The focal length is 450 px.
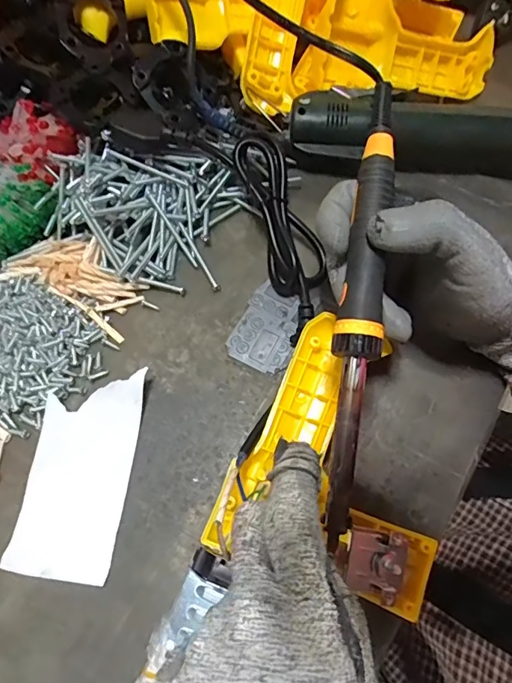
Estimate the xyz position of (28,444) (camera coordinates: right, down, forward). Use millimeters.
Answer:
(-145, 66, 287)

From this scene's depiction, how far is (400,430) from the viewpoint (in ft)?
0.95

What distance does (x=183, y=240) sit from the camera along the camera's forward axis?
339mm

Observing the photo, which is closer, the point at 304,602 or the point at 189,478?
the point at 304,602

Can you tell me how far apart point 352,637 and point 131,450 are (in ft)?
0.59

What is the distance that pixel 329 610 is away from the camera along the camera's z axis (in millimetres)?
146

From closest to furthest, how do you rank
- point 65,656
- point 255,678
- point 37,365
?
1. point 255,678
2. point 65,656
3. point 37,365

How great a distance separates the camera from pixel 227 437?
0.29 metres

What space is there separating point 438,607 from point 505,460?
152 mm

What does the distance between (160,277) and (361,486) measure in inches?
7.84

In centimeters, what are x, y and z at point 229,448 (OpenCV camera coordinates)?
(-1.7, 6.9, 28.7)

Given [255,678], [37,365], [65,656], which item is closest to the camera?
[255,678]

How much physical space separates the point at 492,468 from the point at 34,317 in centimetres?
42.2

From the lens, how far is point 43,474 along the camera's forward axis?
0.28 metres

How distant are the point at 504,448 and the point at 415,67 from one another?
353 millimetres

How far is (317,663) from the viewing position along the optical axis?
0.450ft

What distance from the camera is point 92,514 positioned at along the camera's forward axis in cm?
27.1

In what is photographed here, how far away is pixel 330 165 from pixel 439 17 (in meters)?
0.19

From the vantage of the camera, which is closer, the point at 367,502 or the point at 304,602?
the point at 304,602

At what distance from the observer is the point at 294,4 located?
0.37 m

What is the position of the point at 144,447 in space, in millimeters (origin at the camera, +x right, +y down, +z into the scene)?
(-71, 68, 288)

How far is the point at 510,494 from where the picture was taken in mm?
407

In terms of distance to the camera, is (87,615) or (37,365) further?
(37,365)
